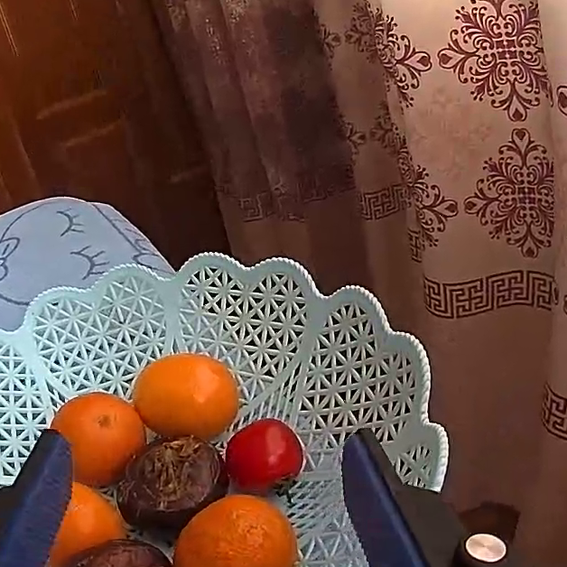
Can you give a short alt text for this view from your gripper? Gripper over a basket of fruit and vegetables
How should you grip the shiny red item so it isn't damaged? Close the jaws gently around its sides and avoid squeezing, since it could bruise or burst.
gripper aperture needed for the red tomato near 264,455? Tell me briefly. About 2.9 cm, judging by the image.
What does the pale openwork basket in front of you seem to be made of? Molded plastic
